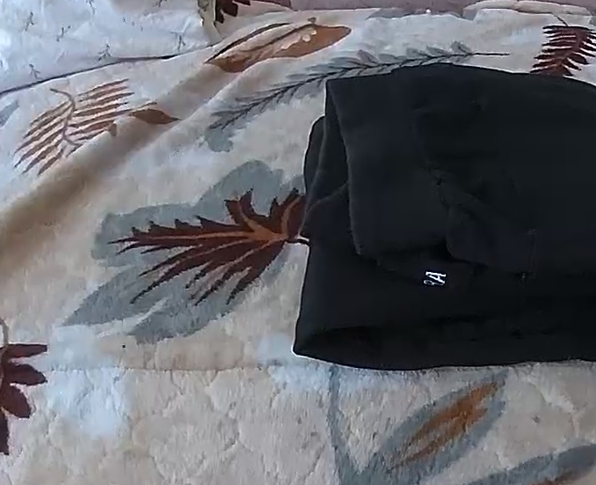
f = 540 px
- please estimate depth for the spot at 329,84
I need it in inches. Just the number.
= 11.3
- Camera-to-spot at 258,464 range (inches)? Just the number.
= 7.4
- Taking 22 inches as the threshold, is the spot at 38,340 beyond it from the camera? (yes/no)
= no
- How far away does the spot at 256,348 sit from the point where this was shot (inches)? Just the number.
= 9.1
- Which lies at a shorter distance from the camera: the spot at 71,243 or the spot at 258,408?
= spot at 258,408
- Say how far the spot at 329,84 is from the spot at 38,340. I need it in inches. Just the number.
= 7.9
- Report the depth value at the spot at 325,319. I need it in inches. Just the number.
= 8.2
